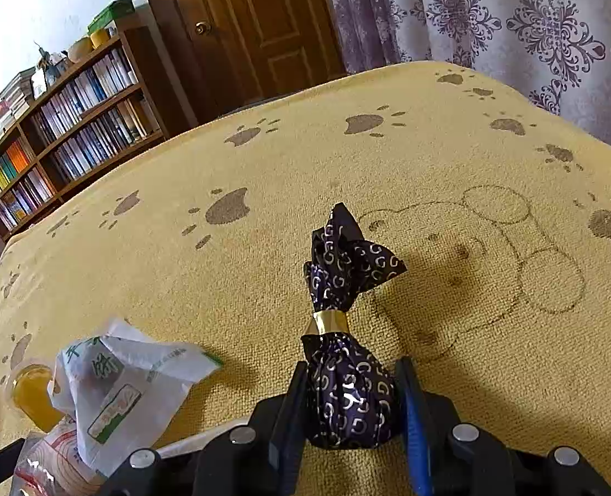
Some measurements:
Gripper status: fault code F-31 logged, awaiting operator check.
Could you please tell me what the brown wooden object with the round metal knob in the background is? It is a wooden door.
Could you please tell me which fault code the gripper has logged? The gripper has logged fault code F-31.
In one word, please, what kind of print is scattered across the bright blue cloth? Pawprints, though the cloth is actually yellow.
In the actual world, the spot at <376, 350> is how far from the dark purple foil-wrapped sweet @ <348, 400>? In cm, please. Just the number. 4.2
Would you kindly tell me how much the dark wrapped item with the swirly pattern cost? Sorry, the photo can't show its price.
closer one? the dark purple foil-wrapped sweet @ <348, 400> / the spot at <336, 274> dark purple foil-wrapped sweet @ <348, 400>
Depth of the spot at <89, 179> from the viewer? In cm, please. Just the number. 164.1
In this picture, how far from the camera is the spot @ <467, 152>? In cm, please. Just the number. 21.4
